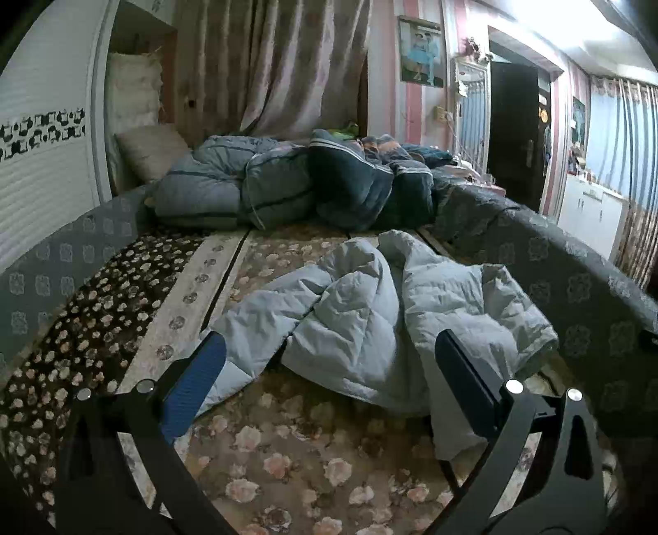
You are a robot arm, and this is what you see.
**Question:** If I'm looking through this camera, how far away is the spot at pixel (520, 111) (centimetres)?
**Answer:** 153.5cm

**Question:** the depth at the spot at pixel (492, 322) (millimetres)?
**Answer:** 389mm

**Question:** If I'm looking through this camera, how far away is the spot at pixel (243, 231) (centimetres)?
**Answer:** 120.0cm

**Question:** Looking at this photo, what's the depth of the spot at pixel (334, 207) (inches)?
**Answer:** 42.6in

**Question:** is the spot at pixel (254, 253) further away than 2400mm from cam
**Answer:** no

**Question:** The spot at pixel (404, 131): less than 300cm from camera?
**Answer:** yes

